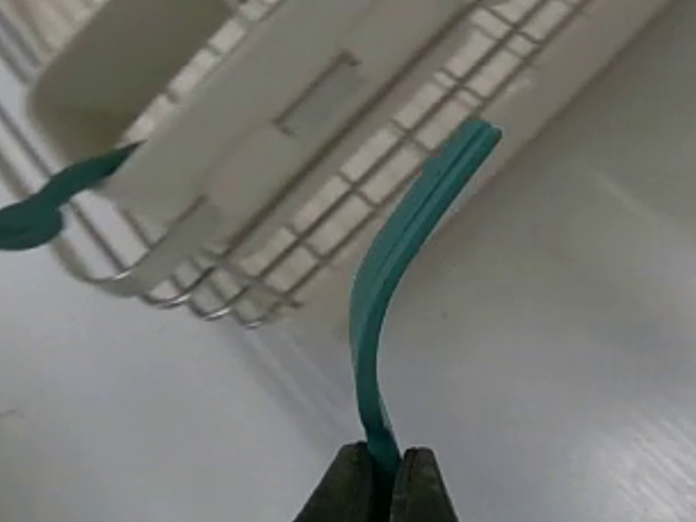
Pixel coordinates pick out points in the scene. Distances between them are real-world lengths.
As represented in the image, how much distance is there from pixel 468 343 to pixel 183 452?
0.476 feet

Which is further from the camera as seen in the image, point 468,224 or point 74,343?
point 74,343

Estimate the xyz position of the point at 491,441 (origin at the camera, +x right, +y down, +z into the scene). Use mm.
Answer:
(58, 73, 354)

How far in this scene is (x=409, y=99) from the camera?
0.32m

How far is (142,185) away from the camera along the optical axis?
0.825ft

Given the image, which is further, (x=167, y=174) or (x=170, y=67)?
(x=170, y=67)

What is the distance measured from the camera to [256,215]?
30.7 cm

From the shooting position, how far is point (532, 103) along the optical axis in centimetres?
36.6

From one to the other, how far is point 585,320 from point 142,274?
176 mm

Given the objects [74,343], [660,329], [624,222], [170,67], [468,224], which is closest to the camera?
[170,67]

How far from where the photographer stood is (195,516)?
1.321 feet

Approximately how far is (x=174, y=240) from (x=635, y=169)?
198 mm

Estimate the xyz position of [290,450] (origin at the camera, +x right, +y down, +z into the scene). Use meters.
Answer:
(-0.025, 0.084, 0.394)

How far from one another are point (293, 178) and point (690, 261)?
0.16 meters

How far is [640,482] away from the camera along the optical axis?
322 millimetres

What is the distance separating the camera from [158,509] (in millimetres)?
413

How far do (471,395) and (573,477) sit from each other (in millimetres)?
55

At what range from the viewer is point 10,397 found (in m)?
0.48

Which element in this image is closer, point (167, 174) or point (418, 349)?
point (167, 174)

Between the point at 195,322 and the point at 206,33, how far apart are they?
0.19 metres

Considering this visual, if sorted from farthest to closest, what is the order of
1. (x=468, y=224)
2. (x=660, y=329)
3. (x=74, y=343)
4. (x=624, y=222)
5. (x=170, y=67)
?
(x=74, y=343), (x=468, y=224), (x=624, y=222), (x=660, y=329), (x=170, y=67)

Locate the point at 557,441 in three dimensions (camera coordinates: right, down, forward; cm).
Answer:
(8.2, 7.1, 34.2)

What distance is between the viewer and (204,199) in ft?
0.90
